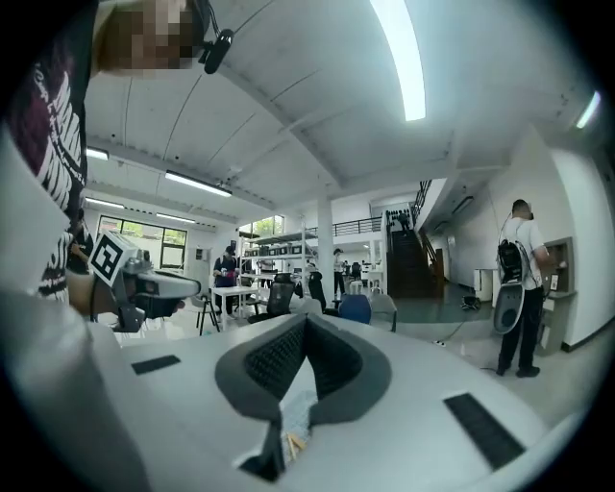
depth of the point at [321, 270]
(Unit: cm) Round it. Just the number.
271
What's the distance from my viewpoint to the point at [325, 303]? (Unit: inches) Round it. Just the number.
93
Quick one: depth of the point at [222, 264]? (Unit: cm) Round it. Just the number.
277
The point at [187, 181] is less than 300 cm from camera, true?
Yep.
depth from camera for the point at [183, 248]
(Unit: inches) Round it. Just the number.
183
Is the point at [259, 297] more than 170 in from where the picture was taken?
Nope.
